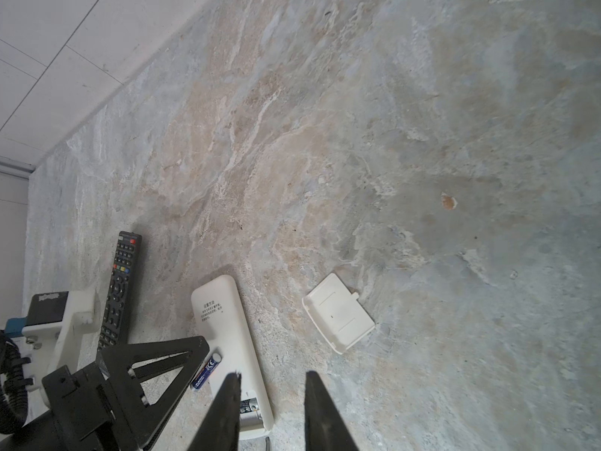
### Find the distance between the black remote at x=120, y=288 and the camera.
[A] 21cm
[B] 29cm
B

### Estimate how far the black remote at x=120, y=288 lies from the surface at x=491, y=16 in the physical scene.
[A] 170cm
[B] 42cm
[C] 85cm
B

### Please give distance of the surface at x=156, y=289 from the surface at x=459, y=96.
[A] 10cm
[B] 34cm
[C] 5cm
[D] 18cm
B

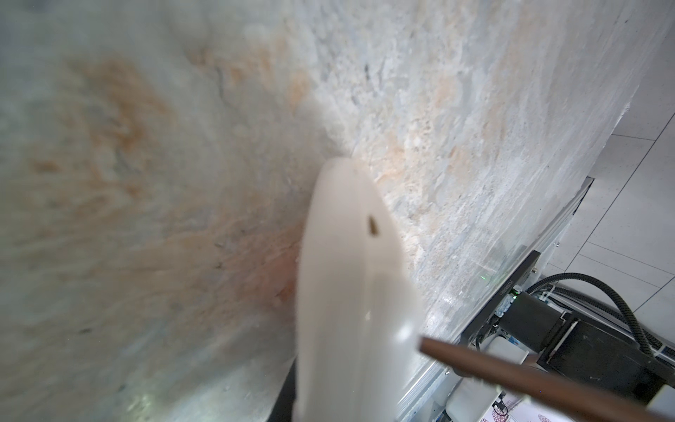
### Find the distance between the surface at x=594, y=365 and the camera.
[A] 56cm
[B] 27cm
[C] 6cm
[D] 13cm
B

### Estimate how far the surface at x=398, y=205 lies from the surface at x=447, y=132 in the physical scene.
[A] 3cm
[B] 2cm
A

### Please give distance of the surface at x=605, y=231 from the surface at x=594, y=365.
[A] 17cm
[B] 36cm
B

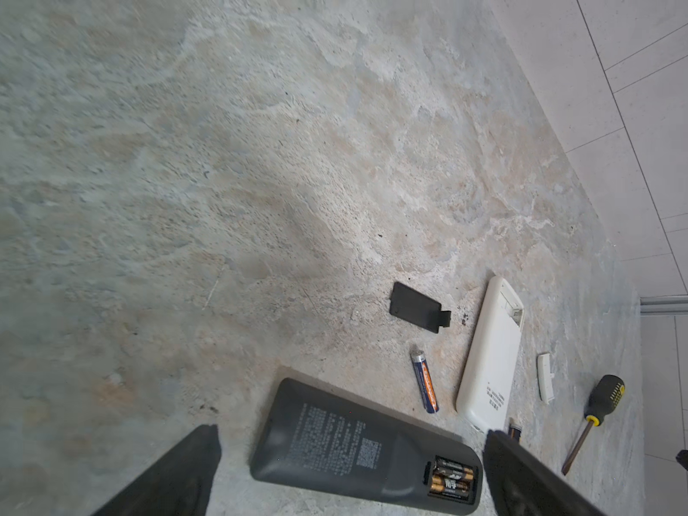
### Find the distance between the black remote at x=333, y=442 and the camera.
[A] 3cm
[B] 2cm
[C] 15cm
[D] 7cm
C

### Estimate how far the surface at x=442, y=161 lies from the black remote at x=333, y=442 in the physical scene.
[A] 24cm
[B] 11cm
A

### Please give distance of the surface at x=144, y=417 from the counter at x=177, y=179.
[A] 19cm
[B] 10cm
B

